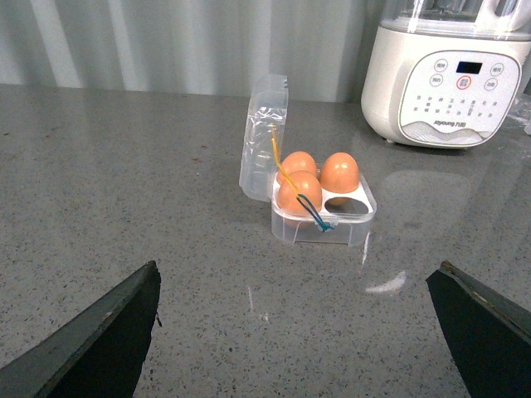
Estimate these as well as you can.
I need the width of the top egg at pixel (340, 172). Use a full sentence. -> The top egg at pixel (340, 172) has a width of 1.5 inches.
